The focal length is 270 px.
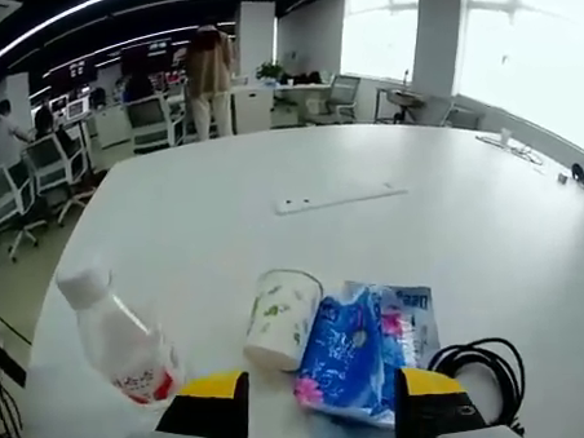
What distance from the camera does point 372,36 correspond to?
327.9cm

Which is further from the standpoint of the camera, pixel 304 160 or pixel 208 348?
pixel 304 160

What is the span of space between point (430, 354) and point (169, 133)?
2.604 meters

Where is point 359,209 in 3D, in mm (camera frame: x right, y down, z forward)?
(121, -17, 479)

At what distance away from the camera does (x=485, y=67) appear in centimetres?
187.6

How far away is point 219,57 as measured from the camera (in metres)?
2.106

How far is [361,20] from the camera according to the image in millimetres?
3399

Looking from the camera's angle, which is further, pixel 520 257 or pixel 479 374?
pixel 520 257

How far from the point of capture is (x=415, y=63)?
103.43 inches

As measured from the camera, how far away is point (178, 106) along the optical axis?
8.273 ft

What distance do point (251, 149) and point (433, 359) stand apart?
2.390ft

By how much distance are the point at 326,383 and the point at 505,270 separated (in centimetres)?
33.9

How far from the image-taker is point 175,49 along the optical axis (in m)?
2.471

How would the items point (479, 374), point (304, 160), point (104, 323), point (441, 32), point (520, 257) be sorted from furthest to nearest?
point (441, 32) → point (304, 160) → point (520, 257) → point (479, 374) → point (104, 323)

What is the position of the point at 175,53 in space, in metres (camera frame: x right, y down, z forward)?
(-1.367, -1.906, 2.487)

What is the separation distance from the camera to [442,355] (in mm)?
220

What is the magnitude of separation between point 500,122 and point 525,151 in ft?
3.461
